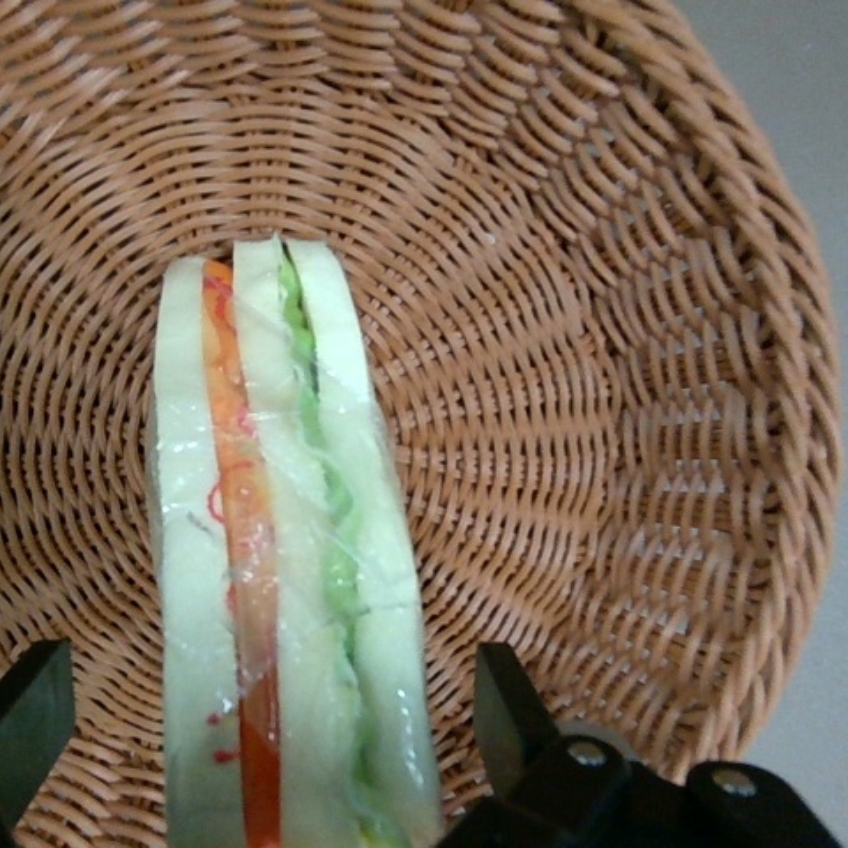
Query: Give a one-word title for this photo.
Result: Sandwich
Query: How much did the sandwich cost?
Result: The photo doesn't show what the sandwich cost, so I can't tell.
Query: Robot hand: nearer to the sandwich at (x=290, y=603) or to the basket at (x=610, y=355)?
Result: the sandwich
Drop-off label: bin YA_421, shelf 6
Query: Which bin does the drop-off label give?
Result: The label gives bin YA_421.
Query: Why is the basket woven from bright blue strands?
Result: The basket's strands aren't blue; they are a light brown or tan colour.
